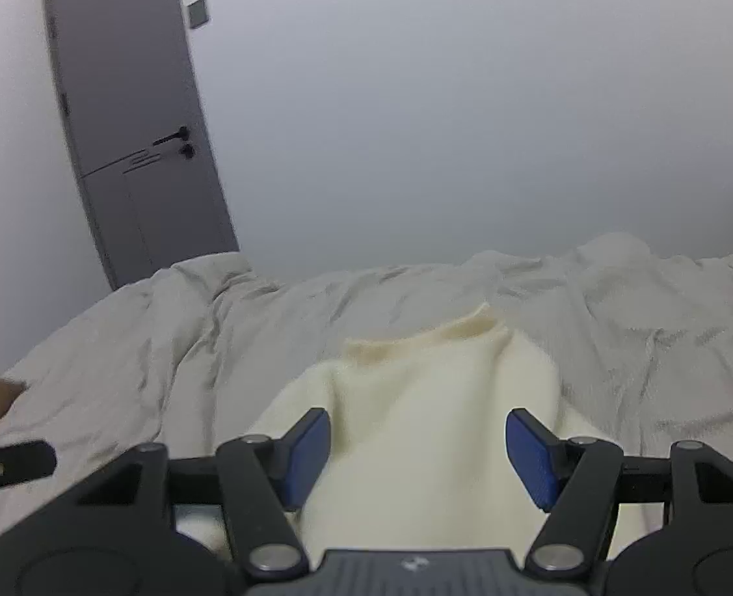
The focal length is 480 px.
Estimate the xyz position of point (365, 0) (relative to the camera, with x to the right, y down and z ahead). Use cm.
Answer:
(-2.2, -74.8, 107.5)

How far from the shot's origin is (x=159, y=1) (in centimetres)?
128.6

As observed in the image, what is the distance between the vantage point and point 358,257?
1421 mm

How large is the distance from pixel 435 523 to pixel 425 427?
0.10m

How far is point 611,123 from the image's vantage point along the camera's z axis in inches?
38.28

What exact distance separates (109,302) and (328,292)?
59.2 cm

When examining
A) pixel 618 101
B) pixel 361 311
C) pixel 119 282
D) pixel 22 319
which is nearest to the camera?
pixel 361 311

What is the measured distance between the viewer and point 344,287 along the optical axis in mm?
857

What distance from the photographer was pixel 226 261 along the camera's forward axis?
103.0 cm

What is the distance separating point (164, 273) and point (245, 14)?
789 mm

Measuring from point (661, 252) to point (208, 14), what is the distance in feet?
4.70

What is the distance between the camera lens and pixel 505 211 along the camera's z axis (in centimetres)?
118.1

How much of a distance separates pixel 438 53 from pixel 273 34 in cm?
47.6

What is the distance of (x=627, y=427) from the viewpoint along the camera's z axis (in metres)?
0.39

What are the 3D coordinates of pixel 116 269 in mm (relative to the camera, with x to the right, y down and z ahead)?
(-1107, -127, 1954)

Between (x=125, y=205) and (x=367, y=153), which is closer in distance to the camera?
(x=367, y=153)

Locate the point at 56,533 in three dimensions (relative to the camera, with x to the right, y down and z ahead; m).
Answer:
(-0.046, 0.033, 0.055)

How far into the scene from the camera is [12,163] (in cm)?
150.8

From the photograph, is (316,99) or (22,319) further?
(22,319)

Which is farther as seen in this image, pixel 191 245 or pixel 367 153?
pixel 191 245

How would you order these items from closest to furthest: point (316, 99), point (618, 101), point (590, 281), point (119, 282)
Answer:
1. point (590, 281)
2. point (618, 101)
3. point (316, 99)
4. point (119, 282)

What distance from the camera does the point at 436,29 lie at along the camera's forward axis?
104.5 cm

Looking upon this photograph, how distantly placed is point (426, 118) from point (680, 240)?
70.0 cm
